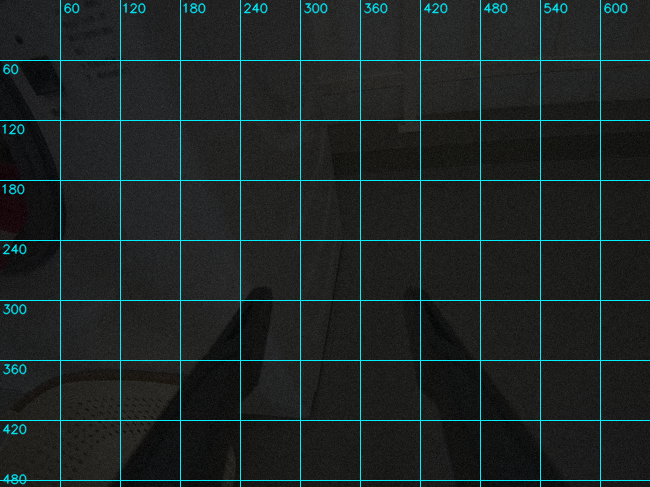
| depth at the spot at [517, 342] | 48.1 cm |
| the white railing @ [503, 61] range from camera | 84.3 cm |
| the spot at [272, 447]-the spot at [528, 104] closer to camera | the spot at [272, 447] |
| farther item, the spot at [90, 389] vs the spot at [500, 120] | the spot at [500, 120] |
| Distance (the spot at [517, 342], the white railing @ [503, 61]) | 73.6 cm |
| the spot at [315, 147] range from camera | 48.6 cm |
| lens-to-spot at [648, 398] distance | 39.2 cm |
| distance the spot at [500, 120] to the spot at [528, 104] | 13.7 cm |
